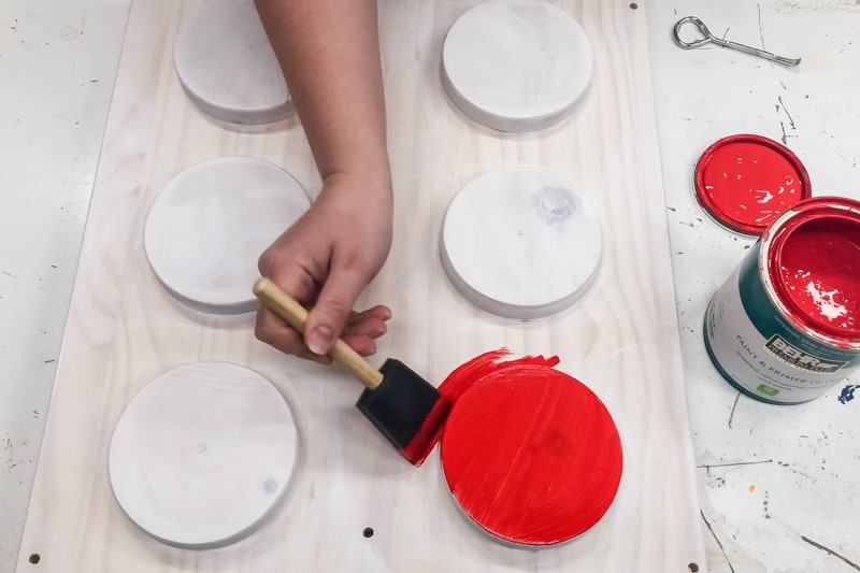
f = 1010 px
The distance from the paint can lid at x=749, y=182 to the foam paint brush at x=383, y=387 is 36 centimetres.
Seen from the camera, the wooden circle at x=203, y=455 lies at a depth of 67 centimetres.
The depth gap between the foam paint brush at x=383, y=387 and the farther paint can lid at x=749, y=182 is 16 centimetres.
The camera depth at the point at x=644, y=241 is 76 centimetres.
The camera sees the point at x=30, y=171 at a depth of 87 centimetres.
